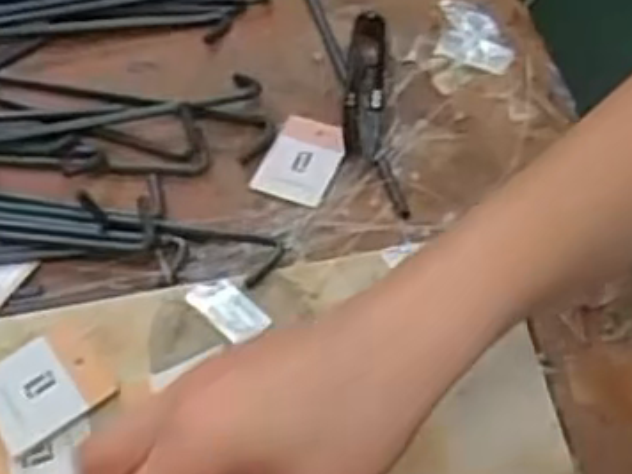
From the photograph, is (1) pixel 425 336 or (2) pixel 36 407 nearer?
(1) pixel 425 336

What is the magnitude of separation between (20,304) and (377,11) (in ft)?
0.848

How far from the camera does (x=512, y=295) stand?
0.368 metres

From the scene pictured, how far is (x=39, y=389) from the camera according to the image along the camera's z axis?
476mm

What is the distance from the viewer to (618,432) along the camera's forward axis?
47.0 cm

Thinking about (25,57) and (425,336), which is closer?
(425,336)

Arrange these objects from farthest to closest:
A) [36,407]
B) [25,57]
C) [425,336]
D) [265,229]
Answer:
[25,57]
[265,229]
[36,407]
[425,336]

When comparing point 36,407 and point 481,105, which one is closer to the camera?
point 36,407

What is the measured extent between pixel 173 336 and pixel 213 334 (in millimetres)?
19

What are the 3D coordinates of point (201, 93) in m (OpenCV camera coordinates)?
(-0.063, -0.080, 0.591)

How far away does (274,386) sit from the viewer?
0.361 m

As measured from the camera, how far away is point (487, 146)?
0.554m

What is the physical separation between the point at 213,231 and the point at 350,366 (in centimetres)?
19.1

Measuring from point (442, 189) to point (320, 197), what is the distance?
2.43 inches

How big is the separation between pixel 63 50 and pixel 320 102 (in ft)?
0.516

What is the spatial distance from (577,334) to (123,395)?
204mm

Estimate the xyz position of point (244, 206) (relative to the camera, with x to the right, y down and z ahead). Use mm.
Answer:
(-37, -16, 547)

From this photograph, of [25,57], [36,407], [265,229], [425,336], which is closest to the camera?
[425,336]

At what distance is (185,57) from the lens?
609 mm

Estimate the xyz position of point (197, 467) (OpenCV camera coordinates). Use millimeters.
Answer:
(-38, 74, 353)

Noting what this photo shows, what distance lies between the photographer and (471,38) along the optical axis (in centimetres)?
59.9

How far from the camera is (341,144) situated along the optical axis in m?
0.563

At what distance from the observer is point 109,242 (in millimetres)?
526
